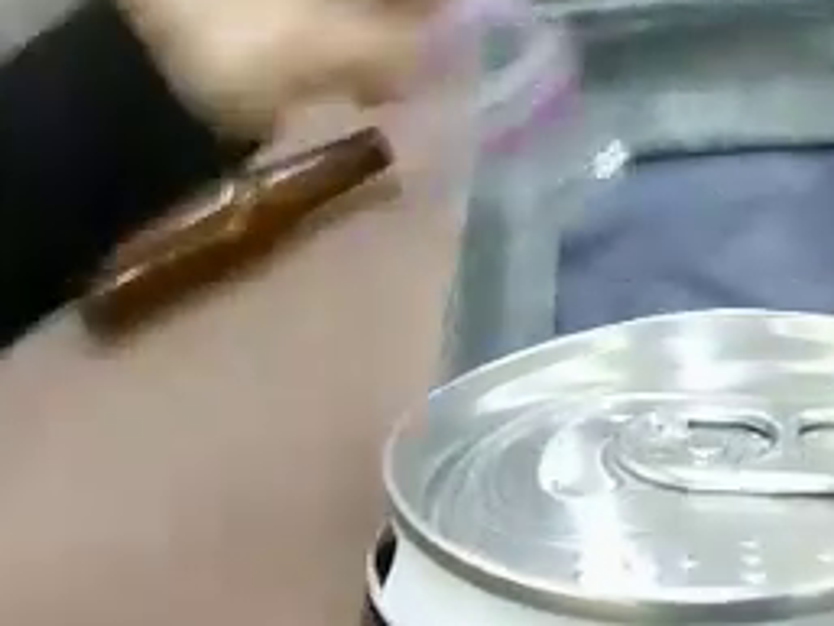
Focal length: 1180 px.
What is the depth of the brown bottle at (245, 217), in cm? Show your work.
Actual span: about 19.5 cm
Edge pixels: (79, 307), (385, 142)
Span in the image = sqrt((385 - 79)^2 + (307 - 142)^2) = 348 px
Distance from the camera = focal length * actual span / span in the image = 1180 * 19.5 / 348 = 66.1 cm
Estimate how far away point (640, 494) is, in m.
0.10
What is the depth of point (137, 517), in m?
0.54
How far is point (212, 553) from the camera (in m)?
0.52
